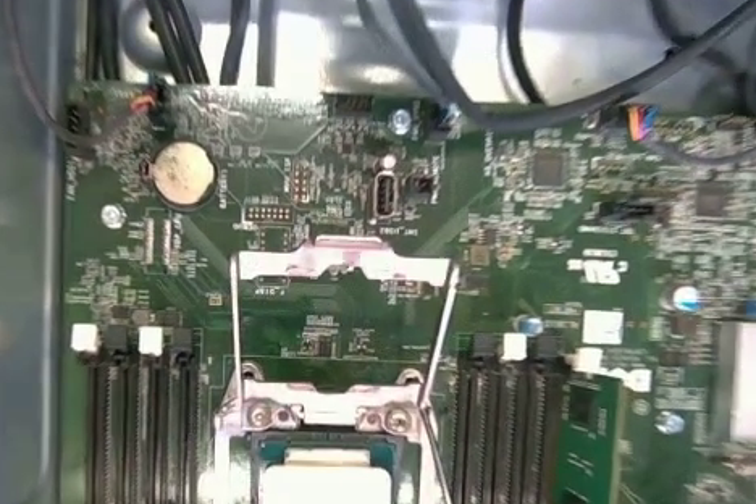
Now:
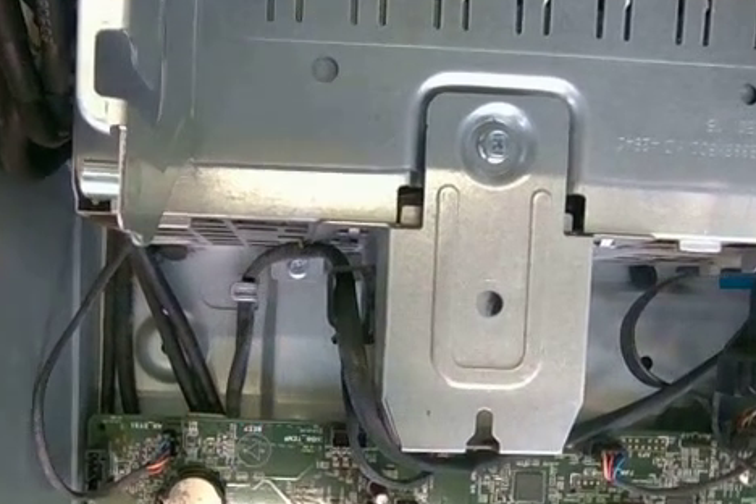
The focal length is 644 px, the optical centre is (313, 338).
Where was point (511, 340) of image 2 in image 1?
out of view
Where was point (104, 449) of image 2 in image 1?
[84, 116]
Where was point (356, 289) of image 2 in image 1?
out of view
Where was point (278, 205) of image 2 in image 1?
out of view
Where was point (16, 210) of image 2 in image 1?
out of view
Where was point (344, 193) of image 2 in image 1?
out of view
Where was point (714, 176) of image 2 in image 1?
out of view
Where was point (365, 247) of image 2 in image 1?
out of view
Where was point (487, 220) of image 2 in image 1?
out of view
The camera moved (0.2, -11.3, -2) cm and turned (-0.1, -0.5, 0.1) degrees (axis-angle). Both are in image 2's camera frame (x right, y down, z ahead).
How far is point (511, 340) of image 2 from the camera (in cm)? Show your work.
Match in image 1: out of view, so can't triangulate
Estimated depth ~ 15.1 cm
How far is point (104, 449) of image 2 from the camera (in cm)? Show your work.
Match in image 1: (84, 116)
Lens distortion: small
Corrected for the turn = (84, 116) rotated by (0.1, 0.5, -0.1) degrees = (90, 116)
Parallax in y = 116 - 449 = -333 px
Pixels from centre = 116 - 338 = -222 px
Depth = (focal length * move down - pixels from centre * move ahead) / parallax = (644 * (-11.3) - (-222) * (-2)) / (-333) = (-7277.2 - 444) / (-333) = -7721.2 / (-333) = 23.2 cm
